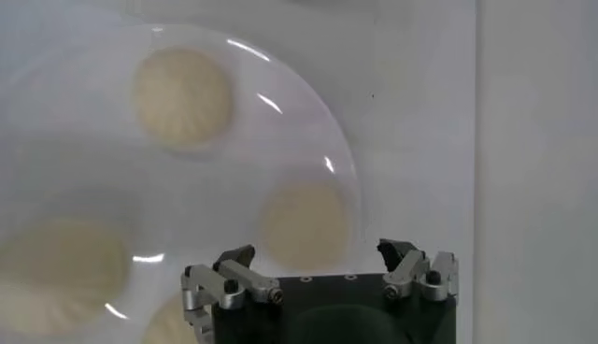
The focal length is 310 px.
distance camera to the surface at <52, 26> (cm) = 25.5
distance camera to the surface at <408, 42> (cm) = 37.9
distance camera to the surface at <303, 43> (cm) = 33.2
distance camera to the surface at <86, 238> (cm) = 24.8
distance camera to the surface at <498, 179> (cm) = 40.6
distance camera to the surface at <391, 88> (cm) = 36.4
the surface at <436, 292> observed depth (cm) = 14.6
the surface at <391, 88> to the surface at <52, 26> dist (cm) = 33.3
